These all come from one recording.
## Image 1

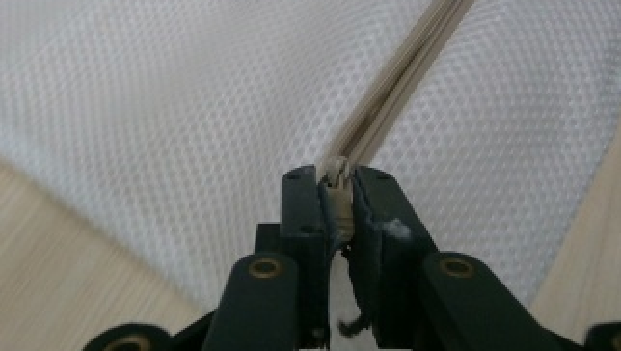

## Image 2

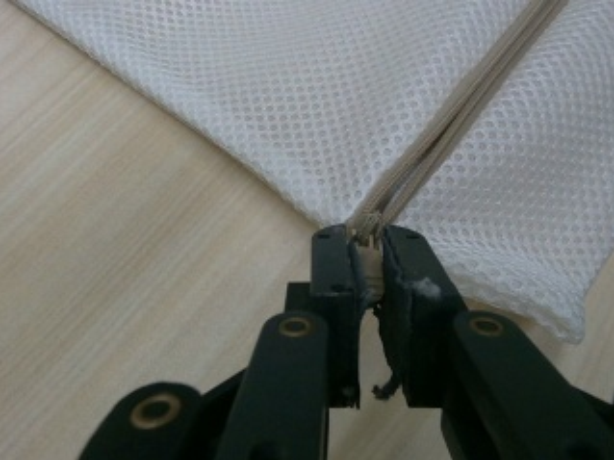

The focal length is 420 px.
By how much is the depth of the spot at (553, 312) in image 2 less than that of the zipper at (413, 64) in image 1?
1.8 inches
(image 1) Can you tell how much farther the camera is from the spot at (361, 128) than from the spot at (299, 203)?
2.3 inches
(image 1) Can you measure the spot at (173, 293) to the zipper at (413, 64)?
4.8 inches
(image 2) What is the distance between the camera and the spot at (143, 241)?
6.3 inches
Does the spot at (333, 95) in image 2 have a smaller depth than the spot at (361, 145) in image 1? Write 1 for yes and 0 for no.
0
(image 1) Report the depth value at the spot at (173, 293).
5.5 inches
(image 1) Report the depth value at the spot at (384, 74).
6.3 inches
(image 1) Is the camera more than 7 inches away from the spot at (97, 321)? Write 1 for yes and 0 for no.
0
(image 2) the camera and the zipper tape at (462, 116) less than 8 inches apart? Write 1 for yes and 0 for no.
1
